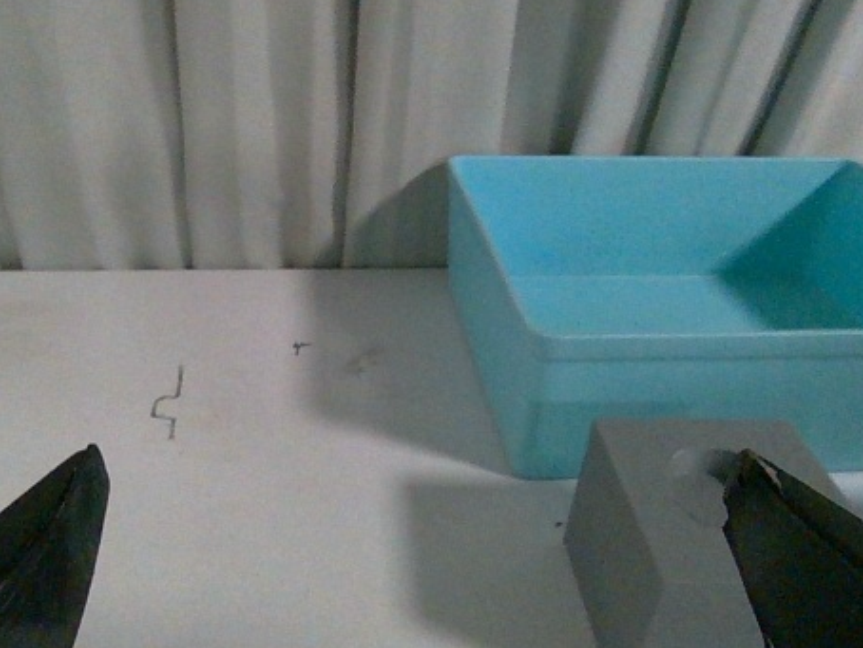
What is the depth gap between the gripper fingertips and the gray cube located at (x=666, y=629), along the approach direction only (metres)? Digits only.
0.103
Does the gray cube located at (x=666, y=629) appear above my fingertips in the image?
no
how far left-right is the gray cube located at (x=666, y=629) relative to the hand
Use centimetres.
right: 11.6
